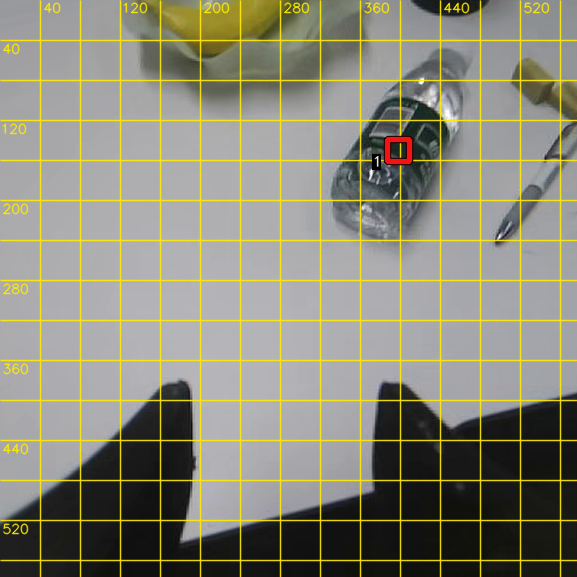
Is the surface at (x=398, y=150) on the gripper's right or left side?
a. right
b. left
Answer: a
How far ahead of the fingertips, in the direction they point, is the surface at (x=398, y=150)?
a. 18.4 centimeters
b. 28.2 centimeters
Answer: b
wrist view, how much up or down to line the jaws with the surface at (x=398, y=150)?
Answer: 1.0 centimeters up
